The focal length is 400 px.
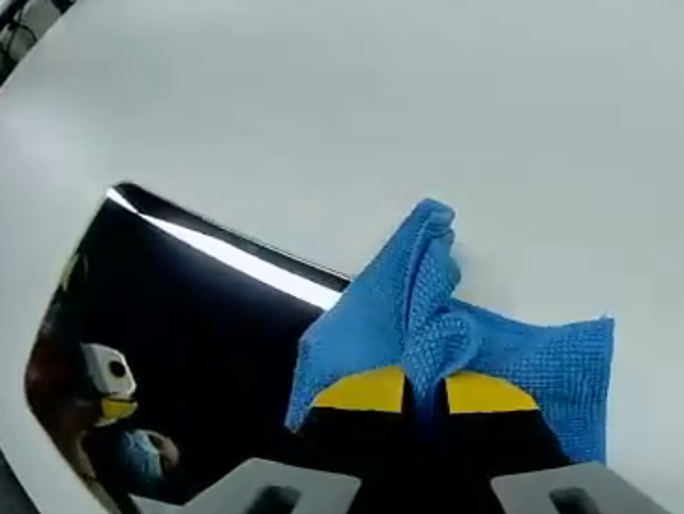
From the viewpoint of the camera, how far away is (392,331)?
116 millimetres

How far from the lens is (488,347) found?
10.2 cm

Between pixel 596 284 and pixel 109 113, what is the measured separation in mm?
340

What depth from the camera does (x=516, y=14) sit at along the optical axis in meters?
0.197

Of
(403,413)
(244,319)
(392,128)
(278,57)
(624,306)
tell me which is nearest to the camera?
(403,413)

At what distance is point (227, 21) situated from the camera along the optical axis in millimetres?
272

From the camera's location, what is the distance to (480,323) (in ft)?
0.349

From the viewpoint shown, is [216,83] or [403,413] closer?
[403,413]

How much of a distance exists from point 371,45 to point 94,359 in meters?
0.238

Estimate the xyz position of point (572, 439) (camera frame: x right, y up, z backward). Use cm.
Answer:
(6.2, -5.6, -9.0)

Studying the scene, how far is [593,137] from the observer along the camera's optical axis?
0.497 ft

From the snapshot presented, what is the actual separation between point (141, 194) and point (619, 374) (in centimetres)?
24.7

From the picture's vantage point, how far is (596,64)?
16.7 cm

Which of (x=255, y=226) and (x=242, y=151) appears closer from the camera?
(x=255, y=226)

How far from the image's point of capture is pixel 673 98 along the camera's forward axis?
145 millimetres

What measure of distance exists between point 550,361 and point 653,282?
0.247 ft

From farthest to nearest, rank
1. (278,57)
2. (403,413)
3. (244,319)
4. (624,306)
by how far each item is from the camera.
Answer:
(278,57), (244,319), (624,306), (403,413)

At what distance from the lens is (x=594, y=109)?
0.514 feet

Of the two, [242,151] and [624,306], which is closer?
[624,306]

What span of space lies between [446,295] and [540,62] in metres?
0.156

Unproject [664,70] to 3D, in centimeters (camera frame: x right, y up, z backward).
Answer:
(18.8, 10.3, -15.3)

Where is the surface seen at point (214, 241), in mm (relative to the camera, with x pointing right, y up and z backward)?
(-60, 6, -178)

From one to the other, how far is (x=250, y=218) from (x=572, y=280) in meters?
0.142
